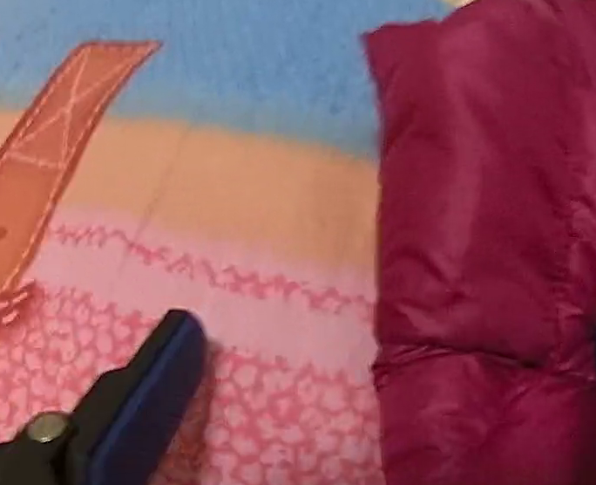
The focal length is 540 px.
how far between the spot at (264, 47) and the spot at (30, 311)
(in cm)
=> About 13.1 centimetres apart.
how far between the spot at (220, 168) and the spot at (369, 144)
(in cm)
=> About 4.7 centimetres apart.
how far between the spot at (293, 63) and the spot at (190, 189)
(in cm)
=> About 6.7 centimetres apart.
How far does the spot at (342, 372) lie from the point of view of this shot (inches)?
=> 4.9 inches or so.
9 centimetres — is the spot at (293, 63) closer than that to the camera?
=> no
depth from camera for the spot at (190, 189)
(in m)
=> The depth is 0.163 metres.
